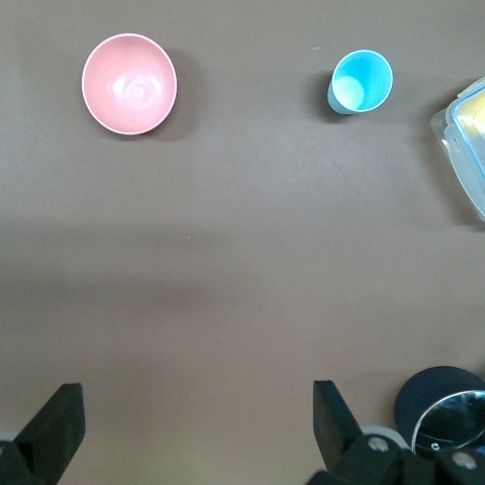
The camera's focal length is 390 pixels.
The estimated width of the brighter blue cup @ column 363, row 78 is 90 millimetres.
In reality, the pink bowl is 133 millimetres wide.
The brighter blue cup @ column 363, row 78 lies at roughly 556 millimetres from the camera.
